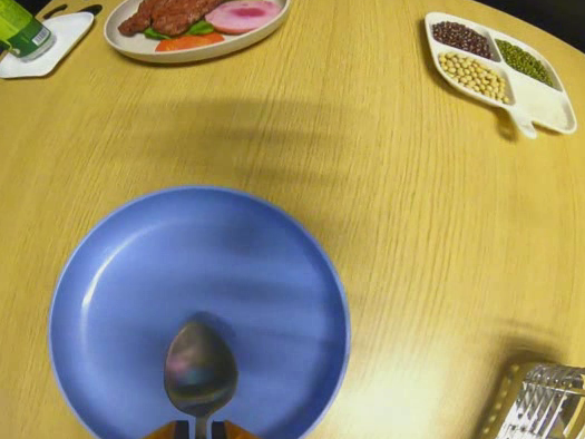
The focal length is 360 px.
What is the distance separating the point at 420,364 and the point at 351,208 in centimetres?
13.3

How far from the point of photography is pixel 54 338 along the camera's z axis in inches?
7.96

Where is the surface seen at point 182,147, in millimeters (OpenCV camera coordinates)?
(-88, -71, 291)

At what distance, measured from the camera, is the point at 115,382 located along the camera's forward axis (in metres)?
0.210

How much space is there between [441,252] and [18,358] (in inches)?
14.16

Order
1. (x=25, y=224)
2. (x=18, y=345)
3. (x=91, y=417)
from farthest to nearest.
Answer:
(x=25, y=224), (x=18, y=345), (x=91, y=417)

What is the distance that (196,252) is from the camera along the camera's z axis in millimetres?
245

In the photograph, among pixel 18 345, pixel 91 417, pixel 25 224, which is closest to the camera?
pixel 91 417

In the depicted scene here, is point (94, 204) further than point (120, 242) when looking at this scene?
Yes

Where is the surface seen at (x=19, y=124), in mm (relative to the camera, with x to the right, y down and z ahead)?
(-299, -147, 326)

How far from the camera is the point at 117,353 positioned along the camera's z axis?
219mm

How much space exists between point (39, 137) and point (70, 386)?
0.958 feet

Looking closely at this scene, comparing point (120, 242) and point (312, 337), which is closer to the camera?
point (312, 337)

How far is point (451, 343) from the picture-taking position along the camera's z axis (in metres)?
0.226

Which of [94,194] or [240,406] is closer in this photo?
[240,406]

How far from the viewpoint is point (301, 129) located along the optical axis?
0.291 metres

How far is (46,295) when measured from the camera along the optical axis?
24.8 centimetres

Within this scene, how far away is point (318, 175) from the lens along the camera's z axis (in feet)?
0.900

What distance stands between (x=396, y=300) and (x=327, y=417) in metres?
0.102

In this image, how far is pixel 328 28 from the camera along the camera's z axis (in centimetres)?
34.1

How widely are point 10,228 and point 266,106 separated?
10.70 inches

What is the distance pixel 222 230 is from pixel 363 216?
0.101m

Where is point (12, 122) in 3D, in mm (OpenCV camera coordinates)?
(-314, -156, 330)
